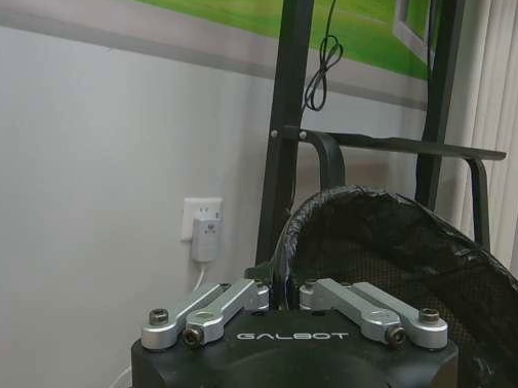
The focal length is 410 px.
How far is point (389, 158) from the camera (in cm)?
112.7
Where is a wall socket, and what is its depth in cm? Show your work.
Position in the image: (199, 207)
Edge pixels: (183, 219), (222, 219)
Size in pixels = 222 - 183 = 39 px
Real size ≈ 8.1 cm
Distance from the camera = focal length × real size / size in pixels = 410 × 8.1 / 39 = 85.2 cm
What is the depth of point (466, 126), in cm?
107.8
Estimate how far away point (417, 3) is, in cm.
110.1
